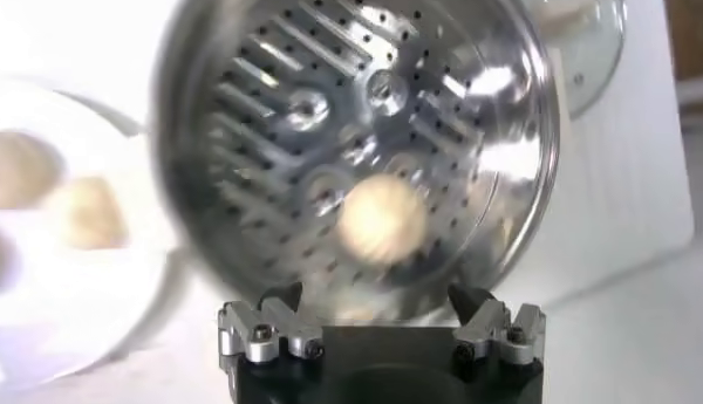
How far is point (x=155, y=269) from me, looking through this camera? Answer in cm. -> Estimated at 45.5 cm.
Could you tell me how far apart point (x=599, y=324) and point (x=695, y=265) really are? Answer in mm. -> 173 mm or so.
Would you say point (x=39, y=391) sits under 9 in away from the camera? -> No.
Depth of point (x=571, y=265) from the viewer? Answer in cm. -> Close to 58.5 cm.
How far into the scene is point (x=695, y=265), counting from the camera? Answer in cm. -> Point (x=695, y=265) sits about 53.9 cm away.
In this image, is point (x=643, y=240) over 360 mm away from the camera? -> Yes.
